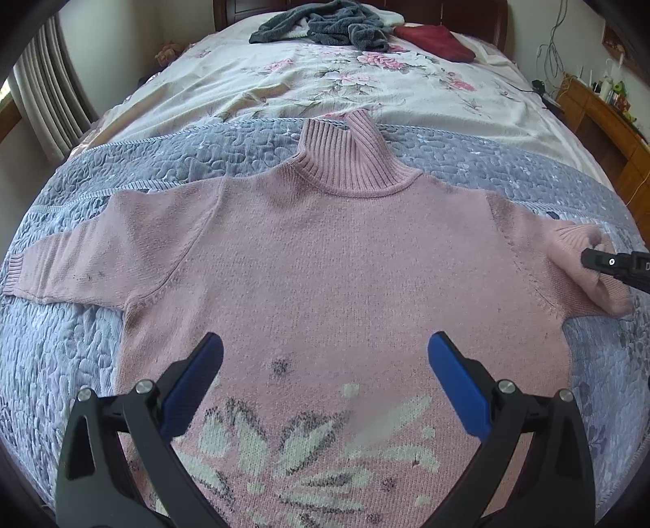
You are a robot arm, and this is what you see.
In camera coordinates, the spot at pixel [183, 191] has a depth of 268 millimeters.
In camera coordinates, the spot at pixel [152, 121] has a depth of 381 millimeters.
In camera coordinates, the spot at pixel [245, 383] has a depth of 165 millimeters.
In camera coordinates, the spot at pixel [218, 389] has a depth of 160 millimeters.
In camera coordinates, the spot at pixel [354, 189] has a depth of 283 millimeters.
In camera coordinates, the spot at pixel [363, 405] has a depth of 162 millimeters.
